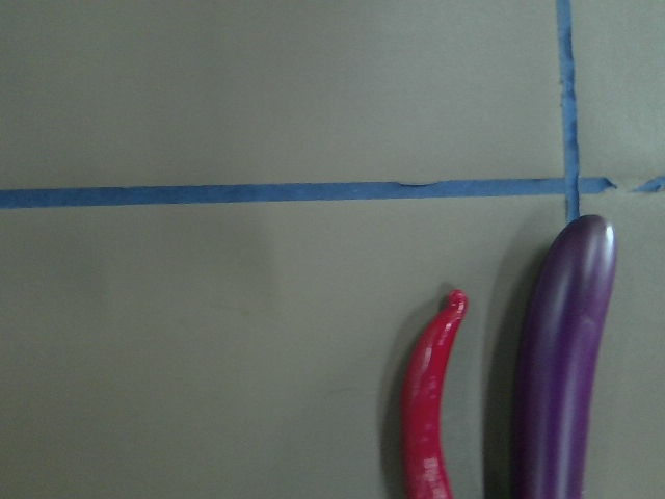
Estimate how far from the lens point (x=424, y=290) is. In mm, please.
Maybe 291 millimeters.
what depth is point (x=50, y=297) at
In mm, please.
Point (x=50, y=297) sits about 262 millimeters away.
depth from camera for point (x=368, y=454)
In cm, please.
The depth is 28.4 centimeters.
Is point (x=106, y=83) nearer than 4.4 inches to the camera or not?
nope
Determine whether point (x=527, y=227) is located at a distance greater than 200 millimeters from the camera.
yep
